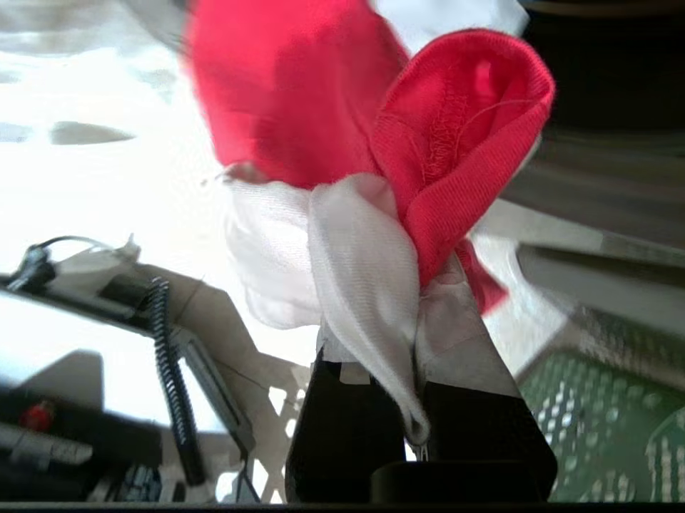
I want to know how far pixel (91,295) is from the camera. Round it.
The depth of pixel (91,295) is 0.55 m.

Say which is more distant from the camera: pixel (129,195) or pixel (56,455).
Of pixel (129,195) and pixel (56,455), the one farther from the camera is pixel (129,195).

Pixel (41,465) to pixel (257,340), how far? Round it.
The direct distance between pixel (41,465) and pixel (257,340) works out to 0.34 m.

